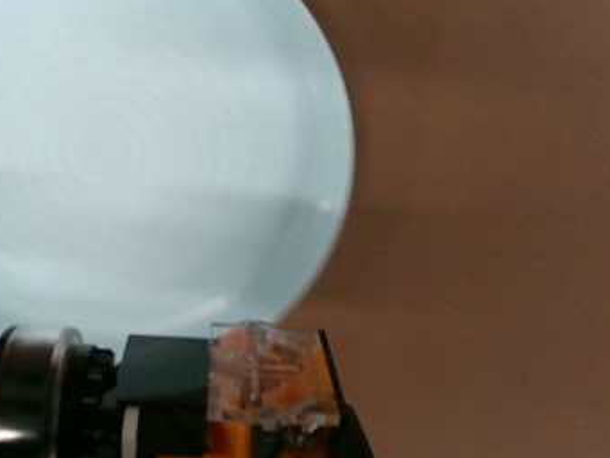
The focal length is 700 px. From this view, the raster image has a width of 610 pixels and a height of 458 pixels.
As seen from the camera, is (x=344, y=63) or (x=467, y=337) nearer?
(x=344, y=63)

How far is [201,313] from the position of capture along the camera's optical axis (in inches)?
11.18

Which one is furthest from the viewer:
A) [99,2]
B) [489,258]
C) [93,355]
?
[489,258]

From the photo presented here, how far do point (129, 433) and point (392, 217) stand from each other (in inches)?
7.36

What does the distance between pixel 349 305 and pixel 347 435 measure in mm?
157

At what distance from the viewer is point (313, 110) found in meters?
0.253

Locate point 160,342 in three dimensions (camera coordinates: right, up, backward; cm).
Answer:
(-2.9, -2.3, -13.7)

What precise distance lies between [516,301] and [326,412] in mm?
203

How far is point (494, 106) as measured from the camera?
0.901 ft

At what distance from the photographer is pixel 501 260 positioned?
303mm

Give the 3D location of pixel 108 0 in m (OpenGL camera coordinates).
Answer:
(-0.068, 0.080, -0.232)

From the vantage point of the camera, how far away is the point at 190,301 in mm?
282

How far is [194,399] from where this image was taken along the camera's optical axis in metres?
0.121

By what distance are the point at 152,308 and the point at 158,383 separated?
163 millimetres

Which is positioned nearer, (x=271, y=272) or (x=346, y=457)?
(x=346, y=457)

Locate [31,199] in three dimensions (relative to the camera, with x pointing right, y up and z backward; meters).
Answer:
(-0.106, 0.011, -0.257)

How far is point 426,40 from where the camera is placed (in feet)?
0.855

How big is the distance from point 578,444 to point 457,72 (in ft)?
0.632

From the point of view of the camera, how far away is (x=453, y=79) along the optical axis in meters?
0.268

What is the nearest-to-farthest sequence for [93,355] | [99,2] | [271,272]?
[93,355] < [99,2] < [271,272]

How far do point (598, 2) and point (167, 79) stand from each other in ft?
0.523

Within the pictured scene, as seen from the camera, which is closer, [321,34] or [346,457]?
[346,457]

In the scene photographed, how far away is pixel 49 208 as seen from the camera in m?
0.260
